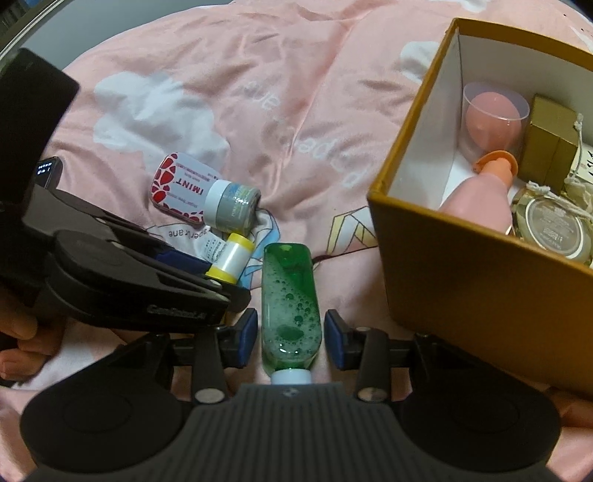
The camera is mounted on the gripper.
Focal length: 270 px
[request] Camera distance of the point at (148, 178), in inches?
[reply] Somewhere near 7.9 in.
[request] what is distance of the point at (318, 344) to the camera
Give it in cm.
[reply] Maybe 12.2 cm.
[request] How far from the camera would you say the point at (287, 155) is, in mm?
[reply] Somewhere near 223 mm.
